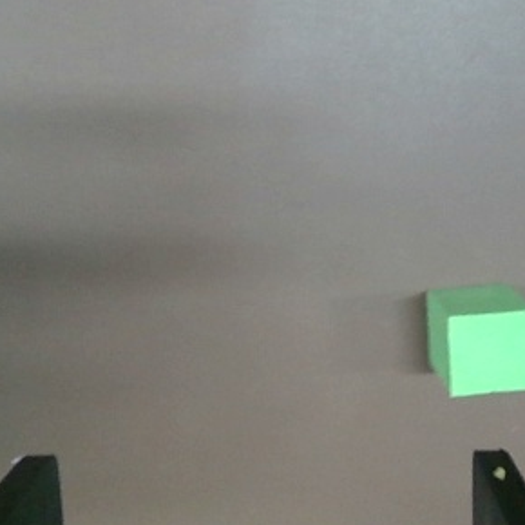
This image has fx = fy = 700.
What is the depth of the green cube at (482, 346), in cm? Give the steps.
Physical size ≈ 7.4 cm
Edge pixels: (477, 287), (486, 392)
Size in the image = sqrt((486 - 477)^2 + (392 - 287)^2) = 105 px
Depth = focal length * physical size / size in the image = 700 * 7.4 / 105 = 49.3 cm
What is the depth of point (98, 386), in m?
0.529
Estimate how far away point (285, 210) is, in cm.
50.7
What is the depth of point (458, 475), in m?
0.560
